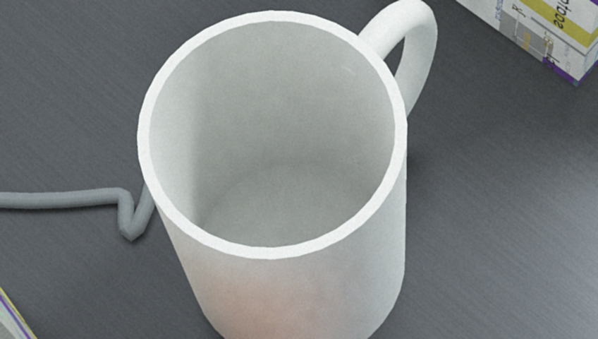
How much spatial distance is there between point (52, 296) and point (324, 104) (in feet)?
0.390

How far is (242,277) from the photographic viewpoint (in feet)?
1.295

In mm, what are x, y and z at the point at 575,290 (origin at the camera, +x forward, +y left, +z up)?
(479, -92, -40)

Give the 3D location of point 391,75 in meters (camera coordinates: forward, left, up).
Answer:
(0.393, -0.025, 0.025)

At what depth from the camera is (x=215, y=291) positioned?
1.384 feet

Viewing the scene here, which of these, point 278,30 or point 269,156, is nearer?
point 278,30

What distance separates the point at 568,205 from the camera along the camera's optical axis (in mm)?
491

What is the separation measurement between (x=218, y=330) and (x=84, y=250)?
56 millimetres

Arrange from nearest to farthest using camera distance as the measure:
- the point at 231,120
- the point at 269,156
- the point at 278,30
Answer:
the point at 278,30 → the point at 231,120 → the point at 269,156

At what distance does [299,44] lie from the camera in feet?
1.359

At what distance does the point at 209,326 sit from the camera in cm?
48.3

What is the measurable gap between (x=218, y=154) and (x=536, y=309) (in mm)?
117

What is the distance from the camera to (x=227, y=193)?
496 millimetres

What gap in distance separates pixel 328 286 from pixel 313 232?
0.083m

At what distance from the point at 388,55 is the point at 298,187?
61mm

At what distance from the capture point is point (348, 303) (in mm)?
429

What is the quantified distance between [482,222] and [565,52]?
0.064 meters

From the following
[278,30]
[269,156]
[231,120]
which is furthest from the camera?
[269,156]

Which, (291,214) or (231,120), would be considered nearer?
(231,120)

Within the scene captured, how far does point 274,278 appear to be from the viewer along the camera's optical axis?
1.284 feet

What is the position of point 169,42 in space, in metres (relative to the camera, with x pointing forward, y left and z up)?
(0.524, 0.047, 0.046)

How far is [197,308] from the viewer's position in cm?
48.5
